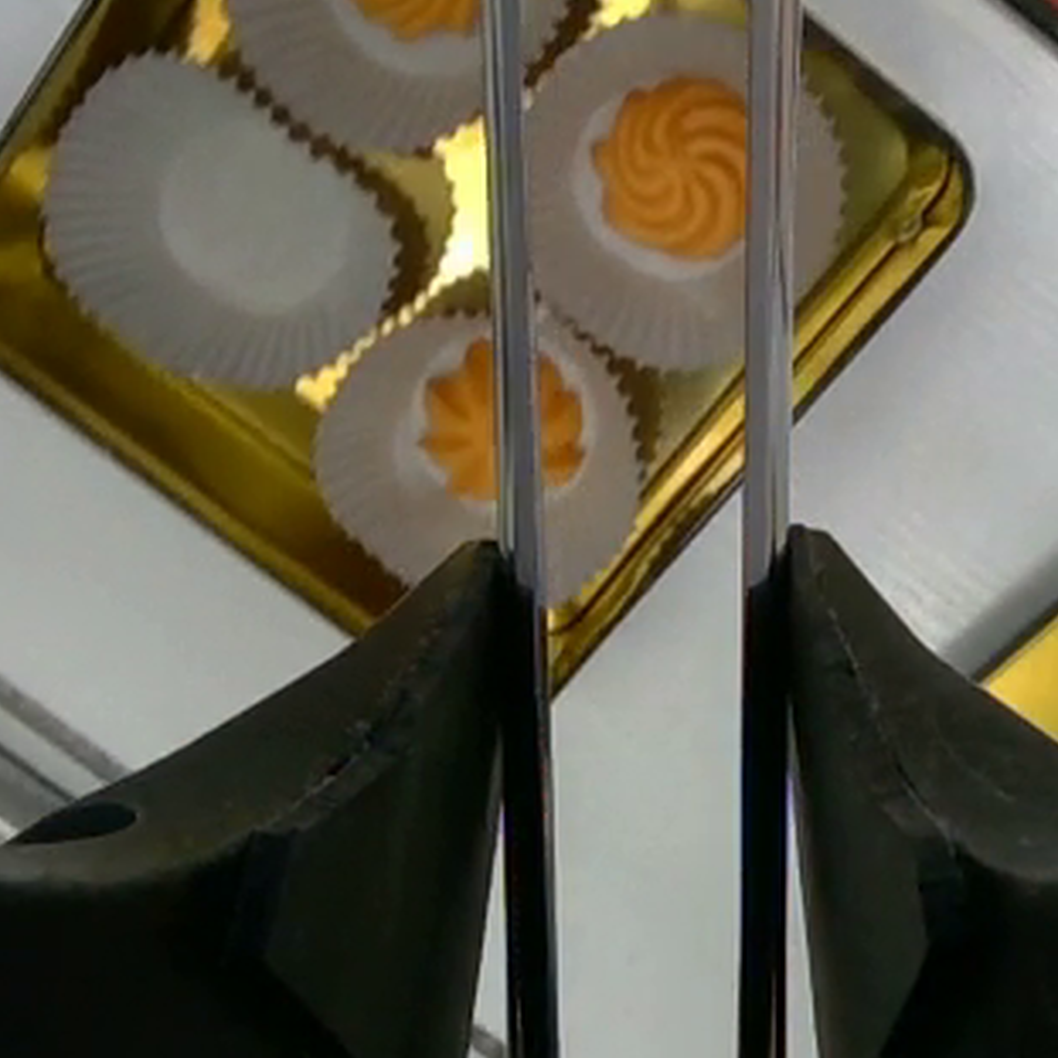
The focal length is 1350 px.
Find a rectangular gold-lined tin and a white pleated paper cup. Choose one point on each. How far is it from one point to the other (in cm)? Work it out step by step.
Rectangular gold-lined tin: pixel (226, 454), depth ≈ 33.0 cm
White pleated paper cup: pixel (202, 233), depth ≈ 33.3 cm
Gap in the image plane ≈ 5.5 cm
Depth gap = 33.3 − 33.0 = 0.3 cm
Straight-line distance = √(gap in the image plane² + depth gap²) = √(5.5² + 0.3²) = 5.5 cm
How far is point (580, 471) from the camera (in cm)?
32.4
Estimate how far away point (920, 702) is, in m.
0.093
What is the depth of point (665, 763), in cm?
37.2
